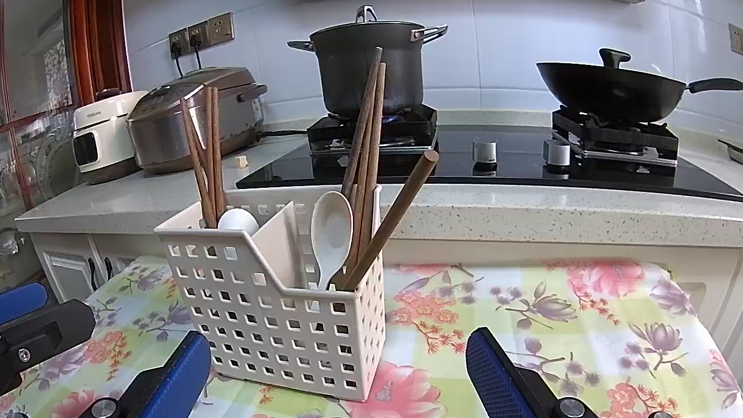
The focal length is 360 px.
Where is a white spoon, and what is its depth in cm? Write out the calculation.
Pixel: (332, 217)
Opposite edges: (331, 191), (331, 278)
Size in the image = 278 - 191 = 87 px
Real size ~ 6.6 cm
Distance = focal length * real size / size in the image = 360 * 6.6 / 87 = 27.3 cm
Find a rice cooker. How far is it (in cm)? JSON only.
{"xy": [104, 149], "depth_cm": 76.8}
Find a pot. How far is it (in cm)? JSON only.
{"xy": [345, 47], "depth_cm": 52.2}
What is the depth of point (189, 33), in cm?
93.6
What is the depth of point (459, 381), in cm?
26.3
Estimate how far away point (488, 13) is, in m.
0.705
